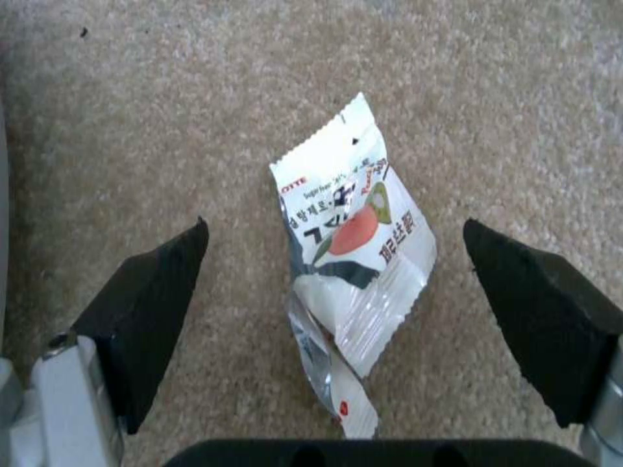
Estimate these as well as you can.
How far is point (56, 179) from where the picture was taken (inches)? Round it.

6

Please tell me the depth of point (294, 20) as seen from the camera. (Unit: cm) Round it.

18

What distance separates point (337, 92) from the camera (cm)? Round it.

16

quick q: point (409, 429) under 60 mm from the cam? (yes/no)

No.

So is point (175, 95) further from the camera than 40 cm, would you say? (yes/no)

No.

